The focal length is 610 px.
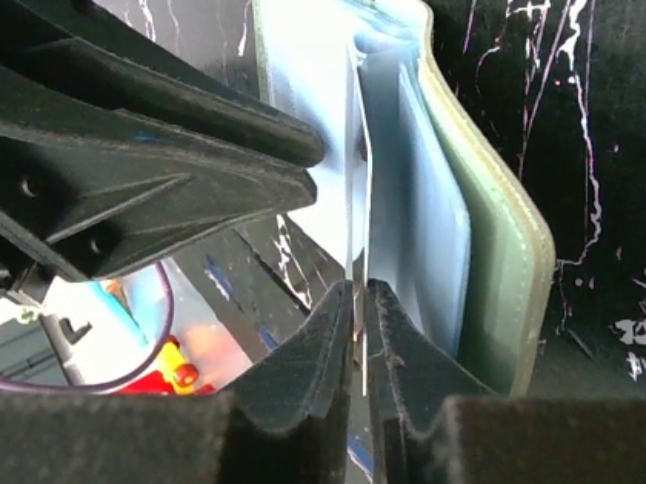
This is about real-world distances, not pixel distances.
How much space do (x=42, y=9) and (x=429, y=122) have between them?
0.374 feet

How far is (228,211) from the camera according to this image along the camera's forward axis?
187mm

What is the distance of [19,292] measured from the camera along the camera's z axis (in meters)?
0.190

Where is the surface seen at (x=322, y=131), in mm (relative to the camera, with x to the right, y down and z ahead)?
(0, -35, 191)

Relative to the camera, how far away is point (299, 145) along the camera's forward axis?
186 mm

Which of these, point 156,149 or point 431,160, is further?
point 156,149

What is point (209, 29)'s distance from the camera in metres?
0.258

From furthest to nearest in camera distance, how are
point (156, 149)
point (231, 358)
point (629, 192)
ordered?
point (231, 358)
point (156, 149)
point (629, 192)

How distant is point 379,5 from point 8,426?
0.464 ft

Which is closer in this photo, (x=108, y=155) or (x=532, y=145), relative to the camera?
(x=532, y=145)

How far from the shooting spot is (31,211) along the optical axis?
17.9 centimetres

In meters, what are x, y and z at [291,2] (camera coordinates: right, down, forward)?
(-0.009, -0.071, 0.178)

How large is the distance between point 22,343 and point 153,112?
9.710ft

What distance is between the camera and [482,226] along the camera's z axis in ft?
0.359

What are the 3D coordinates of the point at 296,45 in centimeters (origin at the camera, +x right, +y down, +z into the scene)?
(-0.8, -6.1, 18.5)

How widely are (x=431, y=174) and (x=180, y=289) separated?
1.549ft

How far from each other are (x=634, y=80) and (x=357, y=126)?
7.8cm

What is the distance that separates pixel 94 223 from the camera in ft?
0.602

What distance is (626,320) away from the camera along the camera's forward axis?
130mm

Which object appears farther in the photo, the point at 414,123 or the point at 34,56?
the point at 34,56

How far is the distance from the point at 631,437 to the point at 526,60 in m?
0.107

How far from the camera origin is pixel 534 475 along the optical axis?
34mm

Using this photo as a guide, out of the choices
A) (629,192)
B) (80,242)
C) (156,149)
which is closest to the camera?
(629,192)
